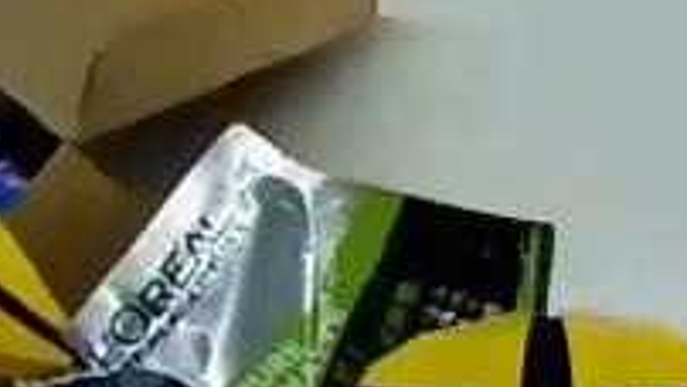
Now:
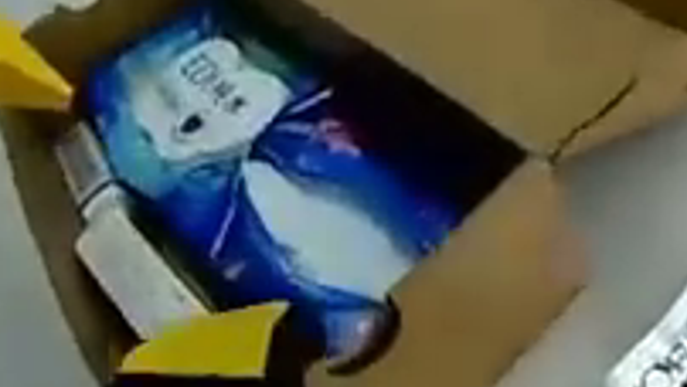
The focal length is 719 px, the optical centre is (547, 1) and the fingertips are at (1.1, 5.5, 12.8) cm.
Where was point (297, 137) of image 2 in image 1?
out of view
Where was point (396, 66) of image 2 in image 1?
[2, 92]
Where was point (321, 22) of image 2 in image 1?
out of view
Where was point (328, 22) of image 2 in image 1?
out of view
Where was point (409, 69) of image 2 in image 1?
[9, 94]
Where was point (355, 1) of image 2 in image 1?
out of view
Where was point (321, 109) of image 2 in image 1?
out of view
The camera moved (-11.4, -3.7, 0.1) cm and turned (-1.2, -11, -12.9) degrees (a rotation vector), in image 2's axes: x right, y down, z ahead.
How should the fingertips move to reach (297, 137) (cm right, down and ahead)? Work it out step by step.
Match in image 1: out of view, so can't triangulate
Depth by eye ~ 29.1 cm
Right of the camera ~ -10.7 cm
Down from the camera ~ 5.8 cm
From the fingertips = (right, down, depth) - fingertips = (-10.7, 5.8, 29.1) - (1.1, 5.5, 12.8) = (-11.8, 0.3, 16.3) cm
Between the fingers? no
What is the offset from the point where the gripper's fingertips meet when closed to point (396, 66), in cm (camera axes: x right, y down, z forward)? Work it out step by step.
Match in image 1: (2, 92)
Lens distortion: too large to triangulate
Depth by eye ~ 25.5 cm
Right of the camera = (x - centre x) * depth / focal length = (396 - 547) * 25.5 / 719 = -5.4 cm
Down from the camera = (y - centre y) * depth / focal length = (66 - 1) * 25.5 / 719 = 2.3 cm
From the fingertips = (right, down, depth) - fingertips = (-5.4, 2.3, 25.5) - (1.1, 5.5, 12.8) = (-6.5, -3.2, 12.7) cm
Between the fingers? no
